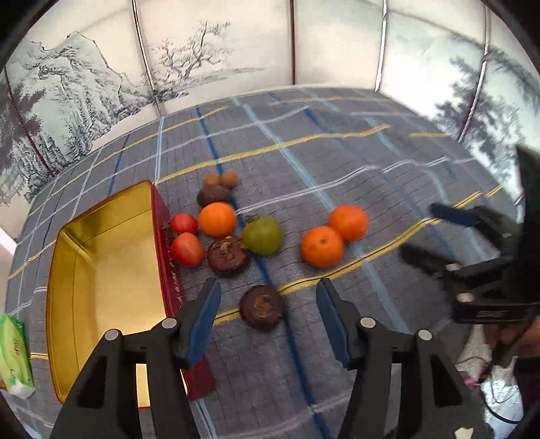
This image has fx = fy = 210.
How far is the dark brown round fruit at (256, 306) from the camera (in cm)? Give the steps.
Physical size ≈ 3.6 cm
Endpoints: (239, 303), (283, 312)
Size in the image = √((283 − 239)² + (312 − 303)²) = 45 px
Depth = focal length × physical size / size in the image = 210 × 3.6 / 45 = 16.8 cm
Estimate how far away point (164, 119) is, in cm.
45.8
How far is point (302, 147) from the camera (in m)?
0.32
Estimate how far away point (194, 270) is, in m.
0.20
